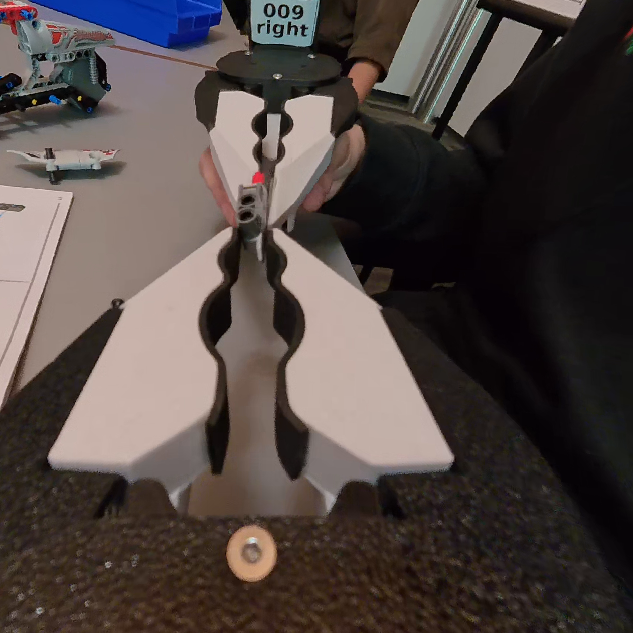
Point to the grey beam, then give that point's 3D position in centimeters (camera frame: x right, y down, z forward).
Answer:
(251, 211), at (-2.5, -3.9, 14.2)

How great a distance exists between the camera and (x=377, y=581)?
0.173ft

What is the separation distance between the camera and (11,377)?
0.163 metres

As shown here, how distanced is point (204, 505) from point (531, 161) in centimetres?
27.0

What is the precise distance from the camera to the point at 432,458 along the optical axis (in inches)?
2.80

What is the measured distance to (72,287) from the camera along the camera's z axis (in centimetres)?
21.1

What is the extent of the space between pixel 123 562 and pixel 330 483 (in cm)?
3.7

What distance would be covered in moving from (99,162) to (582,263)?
1.051 feet

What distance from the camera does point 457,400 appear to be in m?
0.081

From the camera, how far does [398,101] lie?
3817 millimetres

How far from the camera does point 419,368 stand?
0.087 m

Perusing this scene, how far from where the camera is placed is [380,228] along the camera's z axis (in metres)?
0.354

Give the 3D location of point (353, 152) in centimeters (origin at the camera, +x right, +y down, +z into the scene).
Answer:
(2.5, -12.2, 29.2)

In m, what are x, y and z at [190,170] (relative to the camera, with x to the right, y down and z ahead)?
(-0.116, -0.134, 0.343)

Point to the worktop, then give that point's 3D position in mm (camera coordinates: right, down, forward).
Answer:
(138,117), at (-190, -213, 386)
